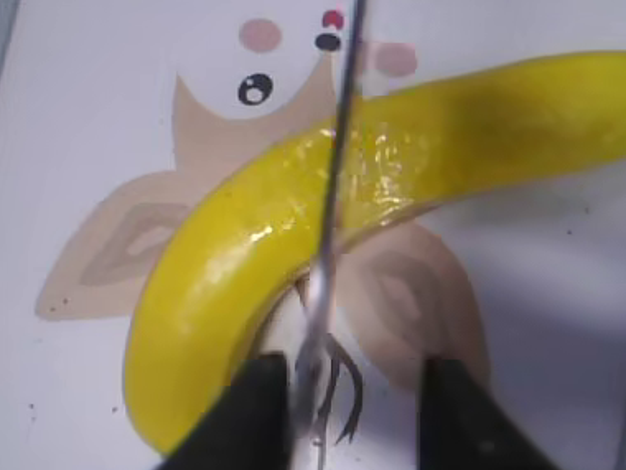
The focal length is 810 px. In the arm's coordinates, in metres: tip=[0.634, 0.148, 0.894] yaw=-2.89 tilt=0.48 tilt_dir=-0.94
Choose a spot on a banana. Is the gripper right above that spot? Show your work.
Banana: pixel (437, 137)
Spot straight below the gripper: (425, 351)
Gap right in the image ≈ 0.005 m
Gap up in the image ≈ 0.057 m
Image right, in the arm's axes = (cos(yaw), sin(yaw)) = (cos(-2.89), sin(-2.89)) = (-0.969, -0.249)
Image up, in the arm's axes = (-sin(yaw), cos(yaw)) = (0.249, -0.969)
Move = gap right × image right + gap up × image up = 0.005 × (-0.969, -0.249) + 0.057 × (0.249, -0.969) = (0.009, -0.056) m
Target = tip + move = (0.634, 0.148) + (0.009, -0.056) = (0.643, 0.092) m
Distance to move = √(0.009² + (-0.056)²) = 0.057 m
Lined up (within 0.02 m)? 0.057 ≥ 0.02, so no
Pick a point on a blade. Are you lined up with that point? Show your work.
Blade: pixel (333, 170)
Spot straight below the gripper: (425, 351)
Gap right in the image ≈ -0.022 m
Gap up in the image ≈ 0.049 m
Image right, in the arm's axes = (cos(yaw), sin(yaw)) = (cos(-2.89), sin(-2.89)) = (-0.969, -0.249)
Image up, in the arm's axes = (-sin(yaw), cos(yaw)) = (0.249, -0.969)
Move = gap right × image right + gap up × image up = -0.022 × (-0.969, -0.249) + 0.049 × (0.249, -0.969) = (0.034, -0.042) m
Target = tip + move = (0.634, 0.148) + (0.034, -0.042) = (0.668, 0.106) m
Distance to move = √(0.034² + (-0.042)²) = 0.054 m
Lined up (within 0.02 m)? 0.054 ≥ 0.02, so no
